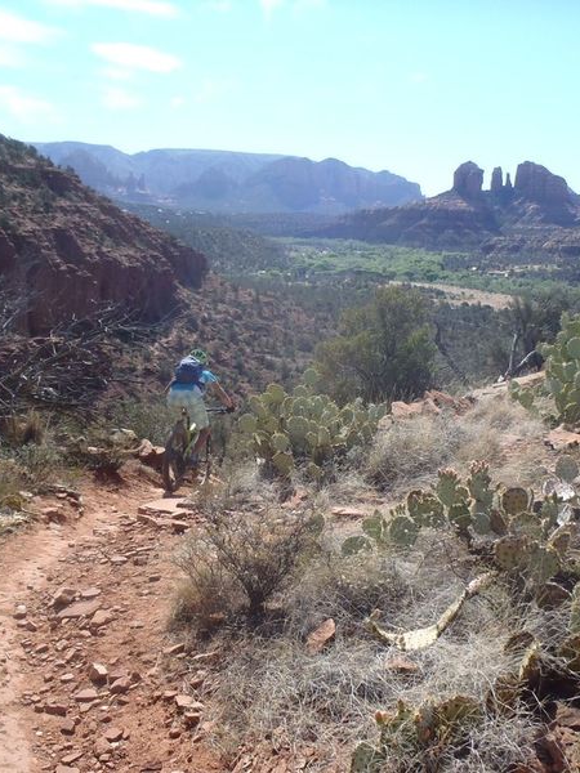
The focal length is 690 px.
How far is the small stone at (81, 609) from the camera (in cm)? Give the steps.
Endpoints: (57, 613), (100, 605)
Real size ≈ 27.7 cm
Apparent size = √((100 − 57)² + (613 − 605)²) = 44 px
Depth = focal length × real size ÷ apparent size = 690 × 27.7 ÷ 44 = 434.4 cm
